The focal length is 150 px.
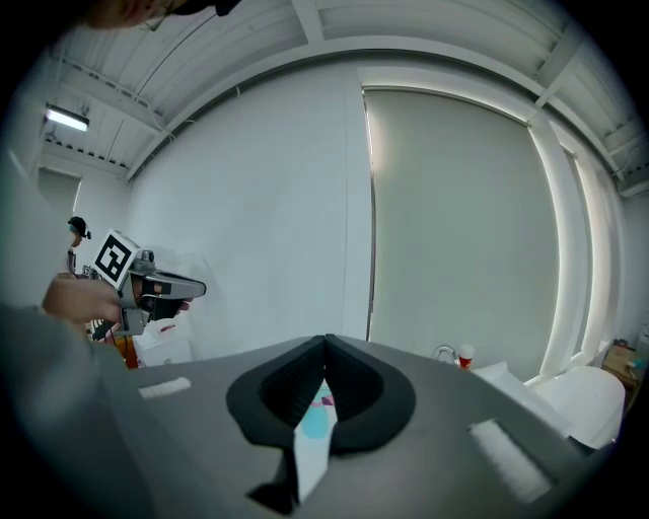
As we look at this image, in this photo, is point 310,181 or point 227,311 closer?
point 310,181

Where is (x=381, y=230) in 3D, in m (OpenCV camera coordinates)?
(0.260, -0.130, 0.672)

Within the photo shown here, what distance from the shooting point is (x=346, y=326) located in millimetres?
552

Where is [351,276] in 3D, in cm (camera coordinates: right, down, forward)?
(9.7, 6.4, 55.6)

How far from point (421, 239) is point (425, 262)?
0.339 feet

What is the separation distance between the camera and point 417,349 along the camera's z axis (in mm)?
612

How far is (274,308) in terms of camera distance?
62.0cm

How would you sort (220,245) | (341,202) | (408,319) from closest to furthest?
(341,202) < (408,319) < (220,245)

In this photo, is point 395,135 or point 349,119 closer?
point 349,119

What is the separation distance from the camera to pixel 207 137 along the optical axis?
819 mm

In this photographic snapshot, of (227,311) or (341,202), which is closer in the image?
(341,202)

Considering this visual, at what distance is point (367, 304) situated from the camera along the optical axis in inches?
21.21

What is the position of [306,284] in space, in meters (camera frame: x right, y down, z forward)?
(-0.071, 0.100, 0.592)

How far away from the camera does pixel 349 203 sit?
0.57 meters

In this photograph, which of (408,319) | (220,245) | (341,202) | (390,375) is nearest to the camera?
(390,375)

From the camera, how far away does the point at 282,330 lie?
61.0 centimetres

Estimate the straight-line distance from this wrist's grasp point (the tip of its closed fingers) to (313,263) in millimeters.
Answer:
485

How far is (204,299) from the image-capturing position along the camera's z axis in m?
0.72

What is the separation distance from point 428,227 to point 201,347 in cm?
145.0

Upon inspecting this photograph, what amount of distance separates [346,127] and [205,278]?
1060 millimetres

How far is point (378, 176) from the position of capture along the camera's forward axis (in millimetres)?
681

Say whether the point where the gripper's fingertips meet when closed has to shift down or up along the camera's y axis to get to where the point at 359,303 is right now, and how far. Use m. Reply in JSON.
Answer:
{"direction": "down", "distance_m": 0.112}

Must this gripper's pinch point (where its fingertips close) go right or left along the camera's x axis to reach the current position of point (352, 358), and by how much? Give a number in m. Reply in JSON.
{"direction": "right", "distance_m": 0.022}

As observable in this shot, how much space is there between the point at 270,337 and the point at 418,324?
680mm

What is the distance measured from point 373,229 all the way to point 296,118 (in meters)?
0.72

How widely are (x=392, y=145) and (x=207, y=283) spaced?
4.108 ft

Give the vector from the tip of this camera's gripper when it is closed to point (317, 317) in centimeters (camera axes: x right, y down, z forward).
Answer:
(-2.1, 17.8, 47.1)
